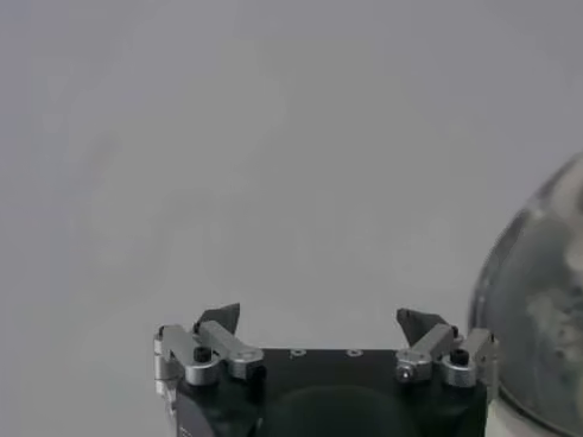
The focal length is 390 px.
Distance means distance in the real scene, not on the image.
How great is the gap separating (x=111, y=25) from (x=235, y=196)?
0.871ft

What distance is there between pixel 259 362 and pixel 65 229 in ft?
1.360

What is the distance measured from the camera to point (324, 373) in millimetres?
155

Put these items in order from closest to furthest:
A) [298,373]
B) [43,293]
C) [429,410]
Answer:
[429,410], [298,373], [43,293]

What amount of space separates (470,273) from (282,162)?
0.936ft

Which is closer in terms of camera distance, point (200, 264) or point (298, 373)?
point (298, 373)

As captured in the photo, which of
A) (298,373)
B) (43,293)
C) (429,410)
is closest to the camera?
(429,410)

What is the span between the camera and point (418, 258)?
1.651 feet

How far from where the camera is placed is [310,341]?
0.500 m

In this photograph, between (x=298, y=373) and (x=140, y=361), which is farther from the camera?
(x=140, y=361)

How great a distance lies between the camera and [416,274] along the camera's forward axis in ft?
1.654

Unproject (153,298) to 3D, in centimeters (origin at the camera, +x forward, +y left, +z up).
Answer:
(48.1, 16.9, -9.8)

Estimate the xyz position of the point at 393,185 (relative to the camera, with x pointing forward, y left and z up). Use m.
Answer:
(0.498, -0.130, 0.041)

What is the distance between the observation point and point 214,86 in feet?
1.642

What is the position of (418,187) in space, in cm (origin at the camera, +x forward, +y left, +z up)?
(49.9, -16.3, 4.0)

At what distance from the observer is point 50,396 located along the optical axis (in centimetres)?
47.0

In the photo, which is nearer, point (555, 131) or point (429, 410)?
point (429, 410)

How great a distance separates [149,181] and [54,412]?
30.3 centimetres

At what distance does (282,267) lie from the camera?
19.42 inches

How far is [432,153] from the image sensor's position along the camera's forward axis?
0.498 meters

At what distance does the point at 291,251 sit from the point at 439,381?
1.141 feet

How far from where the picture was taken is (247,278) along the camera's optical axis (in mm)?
490

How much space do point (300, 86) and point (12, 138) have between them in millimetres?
367
